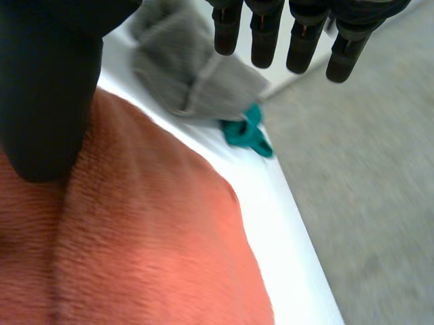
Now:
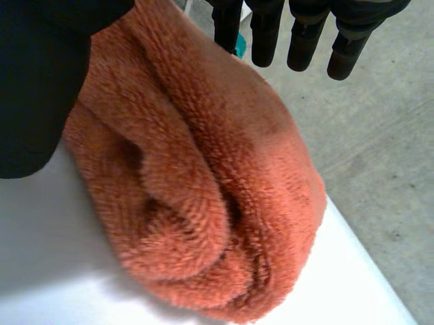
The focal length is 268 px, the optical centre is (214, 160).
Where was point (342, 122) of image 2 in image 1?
[362, 214]
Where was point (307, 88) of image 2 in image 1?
[330, 167]
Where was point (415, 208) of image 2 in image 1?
out of view
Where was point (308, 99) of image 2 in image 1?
[329, 179]
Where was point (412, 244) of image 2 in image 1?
out of view
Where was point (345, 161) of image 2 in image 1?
[358, 258]
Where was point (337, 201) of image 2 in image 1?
[341, 302]
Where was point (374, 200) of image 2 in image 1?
[385, 316]
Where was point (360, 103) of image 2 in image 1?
[385, 197]
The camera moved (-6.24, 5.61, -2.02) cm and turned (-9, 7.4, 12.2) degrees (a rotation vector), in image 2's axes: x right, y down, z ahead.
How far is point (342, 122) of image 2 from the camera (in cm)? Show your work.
In image 1: (362, 214)
Lens distortion: small
With the camera's turn undone = (362, 214) rotated by (9, -7.4, -12.2) degrees = (322, 143)
Shift in y = 143 - 122 = 21 px
Pixels from centre = 143 - 160 = -17 px
Depth = (focal length * move down - pixels from centre * move ahead) / shift = (268 * 5.61 - (-17) * (-2.02)) / 21 = (1503.48 - 34.34) / 21 = 1469.14 / 21 = 70.0 cm
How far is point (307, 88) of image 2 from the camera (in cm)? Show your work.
In image 1: (330, 167)
Lens distortion: small
With the camera's turn undone = (330, 167) rotated by (9, -7.4, -12.2) degrees = (287, 105)
Shift in x = 287 - 307 = -20 px
Pixels from centre = 287 - 214 = 73 px
Depth = (focal length * move right - pixels from centre * move ahead) / shift = (268 * (-6.24) - 73 * (-2.02)) / (-20) = (-1672.32 - (-147.46)) / (-20) = -1524.86 / (-20) = 76.2 cm
